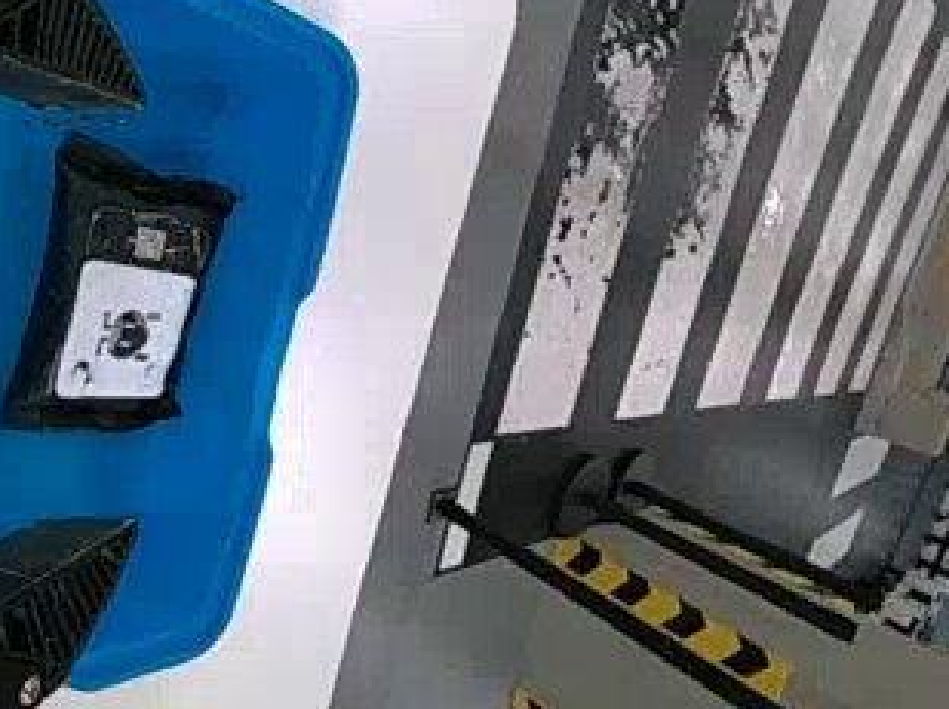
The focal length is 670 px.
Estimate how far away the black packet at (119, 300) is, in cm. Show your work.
Actual size ~ 12.8 cm
Edges: (91, 426), (148, 172)
Apparent size = sqrt((148 - 91)**2 + (426 - 172)**2) = 260 px
Distance from the camera = focal length * actual size / apparent size = 670 * 12.8 / 260 = 33.0 cm
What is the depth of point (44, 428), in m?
0.316
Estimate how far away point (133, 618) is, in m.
0.342
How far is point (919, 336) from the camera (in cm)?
570.0
